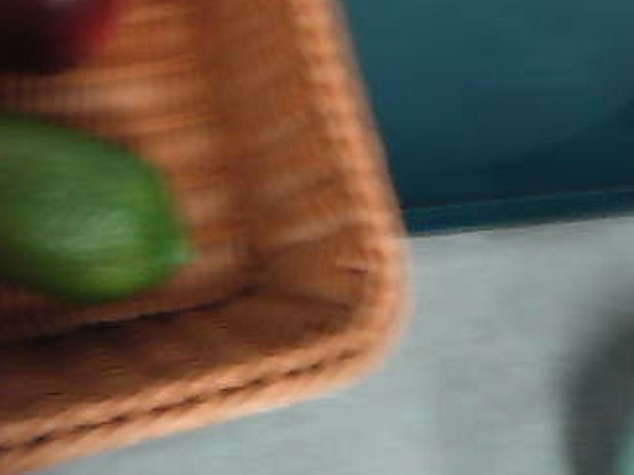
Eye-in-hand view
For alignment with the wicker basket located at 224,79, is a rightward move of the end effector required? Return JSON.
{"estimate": false}

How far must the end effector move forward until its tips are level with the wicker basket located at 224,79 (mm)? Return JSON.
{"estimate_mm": 215}

